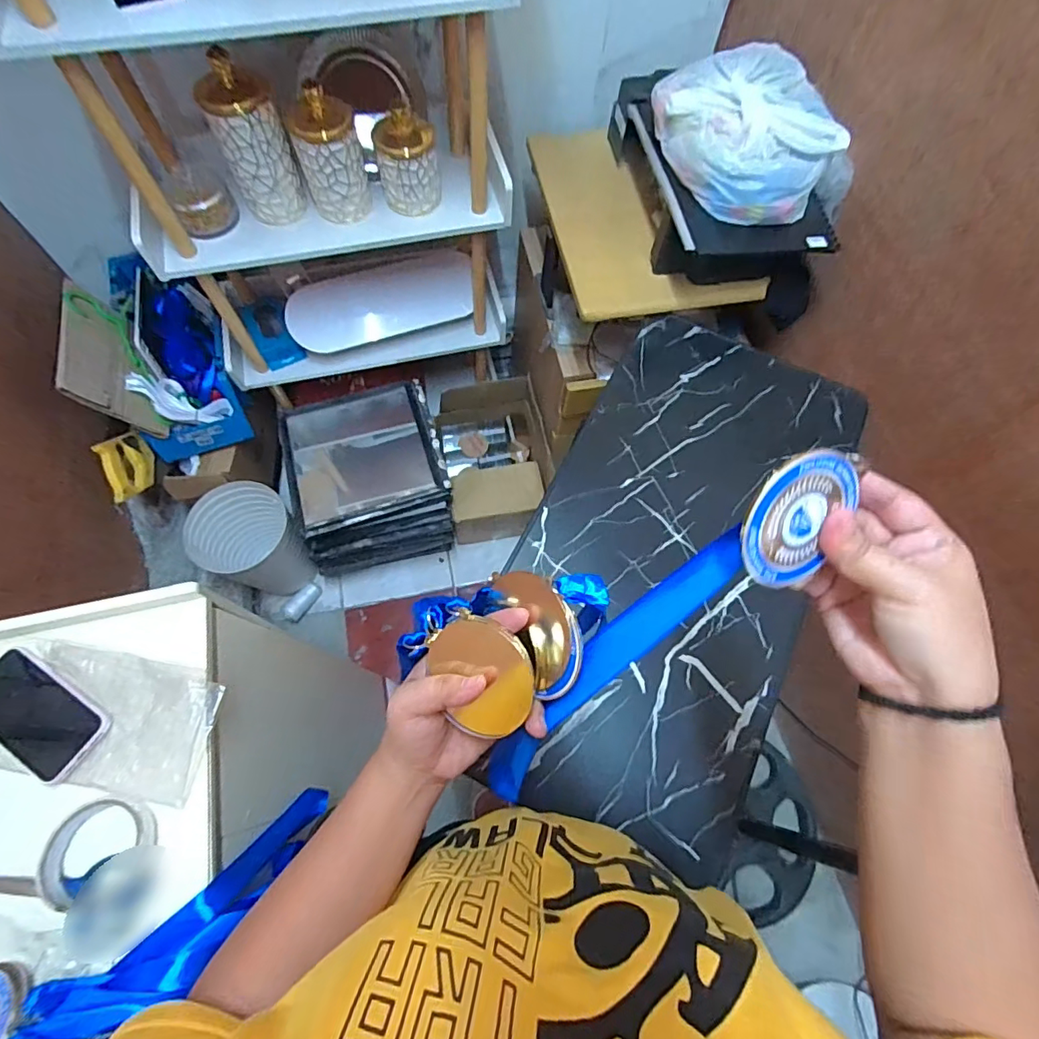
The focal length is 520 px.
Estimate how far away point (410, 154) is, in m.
0.83
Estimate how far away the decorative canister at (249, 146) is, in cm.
81.8
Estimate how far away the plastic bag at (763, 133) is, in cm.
77.4
